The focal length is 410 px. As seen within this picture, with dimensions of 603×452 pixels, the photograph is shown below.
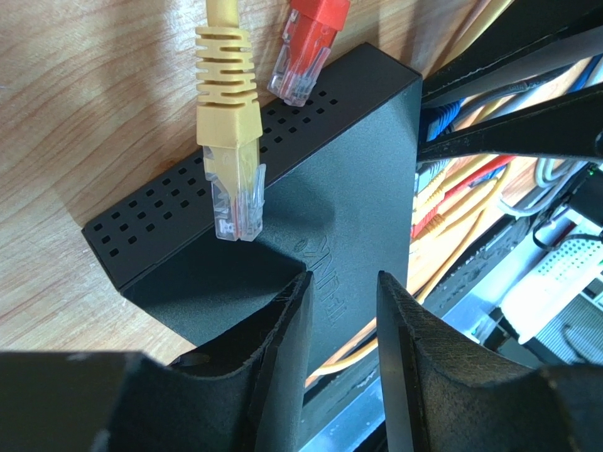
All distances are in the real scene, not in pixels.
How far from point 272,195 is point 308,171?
1.2 cm

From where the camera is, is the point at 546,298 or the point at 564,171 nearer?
the point at 564,171

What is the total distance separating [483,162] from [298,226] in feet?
0.497

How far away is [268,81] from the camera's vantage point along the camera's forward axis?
0.115 metres

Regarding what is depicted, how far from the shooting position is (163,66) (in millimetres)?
97

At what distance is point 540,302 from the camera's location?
2.736ft

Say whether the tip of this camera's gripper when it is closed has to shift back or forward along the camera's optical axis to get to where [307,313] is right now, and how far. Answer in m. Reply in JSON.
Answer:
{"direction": "back", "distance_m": 0.024}

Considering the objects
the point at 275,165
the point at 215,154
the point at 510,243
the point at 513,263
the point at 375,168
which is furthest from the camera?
the point at 513,263

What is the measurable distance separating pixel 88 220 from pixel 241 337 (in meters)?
0.054

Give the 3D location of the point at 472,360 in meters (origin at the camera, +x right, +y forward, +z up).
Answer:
(0.031, 0.070, -0.024)

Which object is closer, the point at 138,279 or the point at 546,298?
the point at 138,279

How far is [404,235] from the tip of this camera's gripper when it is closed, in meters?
0.051

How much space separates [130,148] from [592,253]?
96.2 centimetres

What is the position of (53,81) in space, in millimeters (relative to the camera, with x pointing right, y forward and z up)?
(-49, 86, 29)

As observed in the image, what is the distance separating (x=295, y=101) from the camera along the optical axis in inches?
4.42

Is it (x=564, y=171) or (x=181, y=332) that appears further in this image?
(x=564, y=171)

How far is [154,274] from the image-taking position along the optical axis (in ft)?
0.340

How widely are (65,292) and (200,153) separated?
55 millimetres

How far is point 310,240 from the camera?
0.138 metres

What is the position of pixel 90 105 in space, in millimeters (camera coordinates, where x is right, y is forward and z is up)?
(-45, 93, 26)

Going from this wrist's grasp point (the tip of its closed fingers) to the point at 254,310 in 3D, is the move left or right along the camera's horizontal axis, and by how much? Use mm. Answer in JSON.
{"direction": "left", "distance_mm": 31}

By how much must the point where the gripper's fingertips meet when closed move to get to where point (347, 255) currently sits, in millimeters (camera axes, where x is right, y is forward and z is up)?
(3, 13, 9)

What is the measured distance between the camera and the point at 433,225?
0.231m

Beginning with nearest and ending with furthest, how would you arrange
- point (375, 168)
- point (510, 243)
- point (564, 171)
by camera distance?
point (375, 168) < point (564, 171) < point (510, 243)

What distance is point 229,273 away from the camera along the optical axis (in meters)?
0.122

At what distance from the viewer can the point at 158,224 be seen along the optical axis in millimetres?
107

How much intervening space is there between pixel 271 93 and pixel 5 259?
0.079 meters
